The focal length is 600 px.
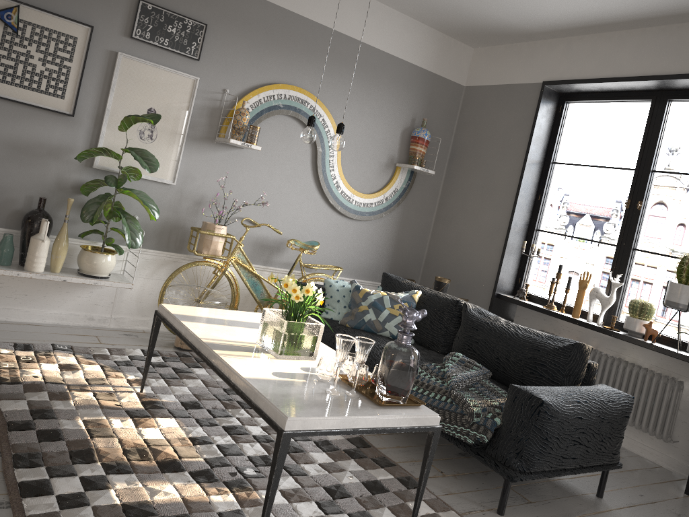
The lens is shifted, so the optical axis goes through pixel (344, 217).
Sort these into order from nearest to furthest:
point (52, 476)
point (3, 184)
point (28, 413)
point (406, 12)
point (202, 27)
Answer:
point (52, 476) → point (28, 413) → point (3, 184) → point (202, 27) → point (406, 12)

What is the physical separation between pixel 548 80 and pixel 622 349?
223 centimetres

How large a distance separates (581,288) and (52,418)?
362 centimetres

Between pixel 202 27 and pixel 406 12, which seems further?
pixel 406 12

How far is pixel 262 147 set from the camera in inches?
186

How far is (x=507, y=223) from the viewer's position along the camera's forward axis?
5.09m

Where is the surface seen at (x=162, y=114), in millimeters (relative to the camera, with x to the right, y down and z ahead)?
(-1295, -732, 4234)

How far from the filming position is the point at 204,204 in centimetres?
453

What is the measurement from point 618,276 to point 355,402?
2.87 metres

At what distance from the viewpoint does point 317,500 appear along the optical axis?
2.47 meters

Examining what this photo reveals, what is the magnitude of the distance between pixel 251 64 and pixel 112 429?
9.41 ft

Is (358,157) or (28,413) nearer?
(28,413)

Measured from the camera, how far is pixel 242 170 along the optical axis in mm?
4656

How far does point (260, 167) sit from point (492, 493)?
288 cm

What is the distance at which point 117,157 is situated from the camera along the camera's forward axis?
3.94 m

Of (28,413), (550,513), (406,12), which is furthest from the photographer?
(406,12)

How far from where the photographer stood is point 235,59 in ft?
14.7

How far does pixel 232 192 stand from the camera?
444cm

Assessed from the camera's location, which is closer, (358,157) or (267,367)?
(267,367)

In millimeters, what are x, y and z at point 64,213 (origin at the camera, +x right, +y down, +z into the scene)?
(-1880, -27, 3994)

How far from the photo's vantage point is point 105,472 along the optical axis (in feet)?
7.67

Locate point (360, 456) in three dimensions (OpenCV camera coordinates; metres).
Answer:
(0.08, 1.20, 2.99)

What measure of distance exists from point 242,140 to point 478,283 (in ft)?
7.81
